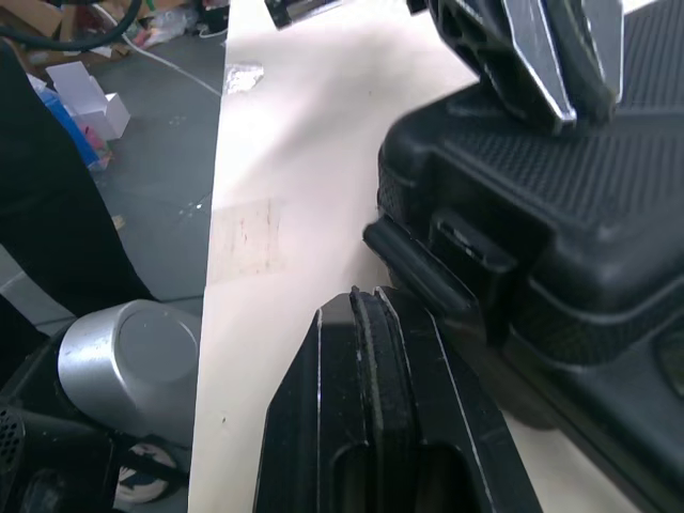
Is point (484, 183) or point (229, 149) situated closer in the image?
point (484, 183)

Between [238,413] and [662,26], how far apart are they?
14.4cm

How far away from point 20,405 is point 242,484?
0.227 m

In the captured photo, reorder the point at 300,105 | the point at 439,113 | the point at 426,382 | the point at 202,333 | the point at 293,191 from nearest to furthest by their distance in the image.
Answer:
the point at 426,382 → the point at 439,113 → the point at 202,333 → the point at 293,191 → the point at 300,105

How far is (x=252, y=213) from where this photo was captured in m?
0.175

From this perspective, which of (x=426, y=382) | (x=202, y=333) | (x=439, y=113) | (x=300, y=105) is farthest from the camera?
(x=300, y=105)

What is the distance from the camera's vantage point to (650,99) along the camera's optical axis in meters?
0.076

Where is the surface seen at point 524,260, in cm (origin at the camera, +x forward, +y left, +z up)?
(6.7, -3.0, 0.0)

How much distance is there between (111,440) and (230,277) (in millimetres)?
176

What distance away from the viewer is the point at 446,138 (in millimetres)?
79

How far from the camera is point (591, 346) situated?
6.3 cm

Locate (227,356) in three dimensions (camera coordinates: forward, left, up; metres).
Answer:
(0.128, 0.034, -0.030)

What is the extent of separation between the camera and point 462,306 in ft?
0.238

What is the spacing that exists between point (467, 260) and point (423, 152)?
2.3cm

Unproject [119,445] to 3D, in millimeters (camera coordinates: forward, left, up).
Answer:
(268, 142, -121)

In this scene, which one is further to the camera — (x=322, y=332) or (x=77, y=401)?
(x=77, y=401)

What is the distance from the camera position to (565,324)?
0.208 feet

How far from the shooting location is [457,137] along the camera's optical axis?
79mm

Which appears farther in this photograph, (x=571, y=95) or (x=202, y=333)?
(x=202, y=333)

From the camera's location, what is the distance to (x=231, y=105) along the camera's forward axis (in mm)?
249

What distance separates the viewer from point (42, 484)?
0.710ft

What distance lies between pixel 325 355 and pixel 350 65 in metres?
0.240
